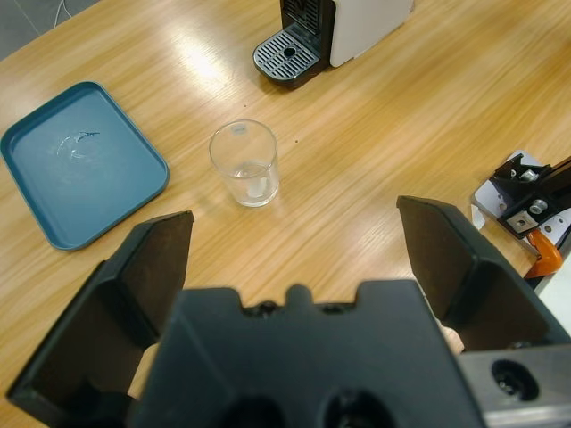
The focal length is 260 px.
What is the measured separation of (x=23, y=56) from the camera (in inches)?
17.00

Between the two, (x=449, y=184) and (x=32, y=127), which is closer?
(x=449, y=184)

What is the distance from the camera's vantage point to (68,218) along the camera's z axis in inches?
13.53

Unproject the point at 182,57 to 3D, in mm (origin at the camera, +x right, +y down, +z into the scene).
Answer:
(-176, -280, 424)

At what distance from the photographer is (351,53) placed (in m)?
0.406

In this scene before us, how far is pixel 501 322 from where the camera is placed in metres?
0.069

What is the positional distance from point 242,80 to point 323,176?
0.205m

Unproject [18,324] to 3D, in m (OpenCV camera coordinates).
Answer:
(-0.328, 0.111, 0.306)

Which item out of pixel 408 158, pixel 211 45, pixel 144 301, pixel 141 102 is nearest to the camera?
pixel 144 301

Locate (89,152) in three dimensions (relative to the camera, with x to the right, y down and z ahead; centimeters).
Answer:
(-28.6, -11.1, 37.2)

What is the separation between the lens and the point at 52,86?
16.14 inches

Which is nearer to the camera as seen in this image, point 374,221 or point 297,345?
point 297,345

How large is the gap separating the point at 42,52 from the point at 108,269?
61.1 centimetres

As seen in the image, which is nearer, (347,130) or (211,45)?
(347,130)

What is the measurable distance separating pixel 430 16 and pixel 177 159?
1.604 ft

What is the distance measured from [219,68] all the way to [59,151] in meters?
0.265

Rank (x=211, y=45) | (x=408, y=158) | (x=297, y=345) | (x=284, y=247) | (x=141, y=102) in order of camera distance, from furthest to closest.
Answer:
(x=211, y=45), (x=141, y=102), (x=408, y=158), (x=284, y=247), (x=297, y=345)

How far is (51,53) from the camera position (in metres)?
0.431

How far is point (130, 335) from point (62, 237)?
0.356 metres

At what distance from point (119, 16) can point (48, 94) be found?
0.189m

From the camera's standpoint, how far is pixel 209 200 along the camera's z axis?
35.2cm

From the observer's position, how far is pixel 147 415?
0.039 meters

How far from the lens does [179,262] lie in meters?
0.106
